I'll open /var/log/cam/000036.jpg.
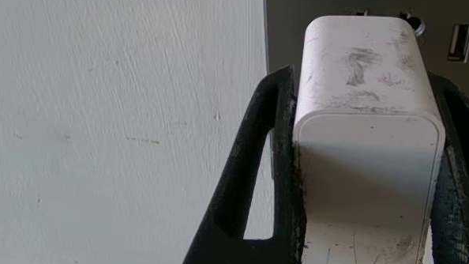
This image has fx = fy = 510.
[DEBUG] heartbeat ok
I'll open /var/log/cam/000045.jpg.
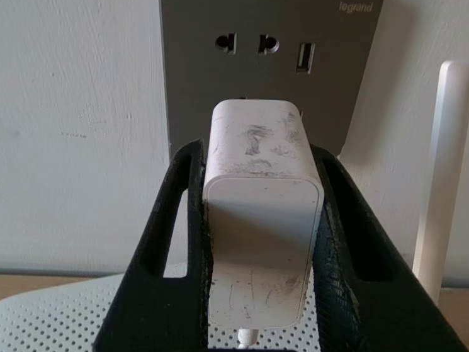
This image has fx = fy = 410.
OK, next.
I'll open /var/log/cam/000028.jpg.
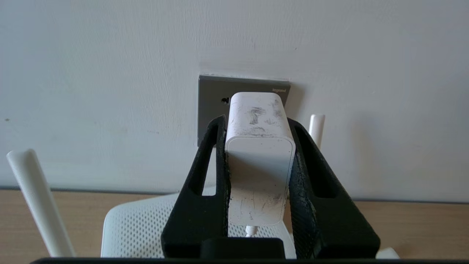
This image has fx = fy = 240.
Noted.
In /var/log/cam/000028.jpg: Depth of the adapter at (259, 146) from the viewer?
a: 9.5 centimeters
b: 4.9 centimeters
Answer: a
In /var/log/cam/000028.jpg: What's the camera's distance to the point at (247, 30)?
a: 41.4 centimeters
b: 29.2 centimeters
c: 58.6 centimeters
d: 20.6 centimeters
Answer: d
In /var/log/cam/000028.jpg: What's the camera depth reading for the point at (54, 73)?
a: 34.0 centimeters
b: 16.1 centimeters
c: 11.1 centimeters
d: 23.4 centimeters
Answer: d
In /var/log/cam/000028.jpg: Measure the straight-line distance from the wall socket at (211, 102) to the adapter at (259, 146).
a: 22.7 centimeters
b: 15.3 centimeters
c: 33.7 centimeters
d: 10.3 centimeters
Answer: b
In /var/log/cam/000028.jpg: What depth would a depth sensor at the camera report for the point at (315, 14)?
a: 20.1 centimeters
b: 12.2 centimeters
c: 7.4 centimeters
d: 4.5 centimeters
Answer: a
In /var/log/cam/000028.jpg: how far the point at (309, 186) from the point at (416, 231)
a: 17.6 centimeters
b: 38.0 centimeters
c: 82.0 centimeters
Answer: b
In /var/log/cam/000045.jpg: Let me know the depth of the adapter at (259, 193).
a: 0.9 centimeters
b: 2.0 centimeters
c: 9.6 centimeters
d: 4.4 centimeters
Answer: c
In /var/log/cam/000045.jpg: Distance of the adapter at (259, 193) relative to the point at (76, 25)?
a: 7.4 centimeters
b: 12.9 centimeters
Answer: b
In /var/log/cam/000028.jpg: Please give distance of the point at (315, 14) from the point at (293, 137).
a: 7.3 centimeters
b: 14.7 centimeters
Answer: b
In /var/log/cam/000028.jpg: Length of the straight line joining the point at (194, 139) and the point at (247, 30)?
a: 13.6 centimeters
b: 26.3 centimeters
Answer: a
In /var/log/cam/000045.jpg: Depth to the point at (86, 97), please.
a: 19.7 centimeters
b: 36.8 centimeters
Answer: a
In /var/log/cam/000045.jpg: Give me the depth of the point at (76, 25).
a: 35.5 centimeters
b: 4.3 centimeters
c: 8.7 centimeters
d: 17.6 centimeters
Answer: d
